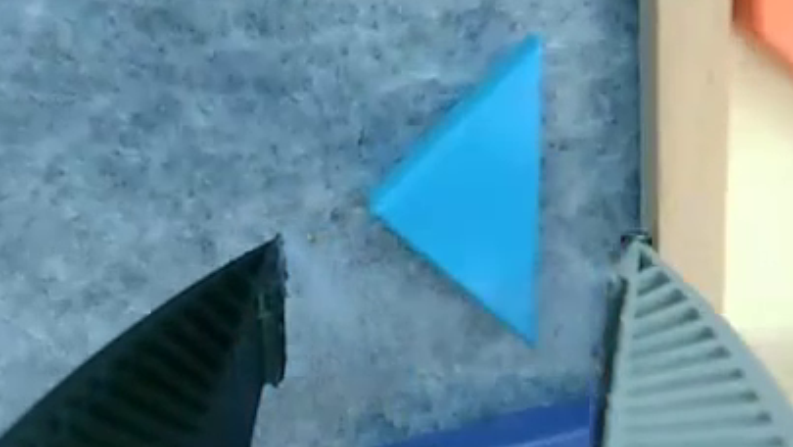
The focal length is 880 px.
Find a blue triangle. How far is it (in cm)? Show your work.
Position in the image: (459, 198)
Edges: (379, 187), (537, 190)
Size in pixels = √((537 - 379)² + (190 - 187)²) = 158 px
Actual size ≈ 2.2 cm
Depth = focal length × actual size / size in pixels = 880 × 2.2 / 158 = 12.3 cm
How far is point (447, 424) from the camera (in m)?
0.144
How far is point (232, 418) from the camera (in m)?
0.104
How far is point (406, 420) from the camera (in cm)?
14.4
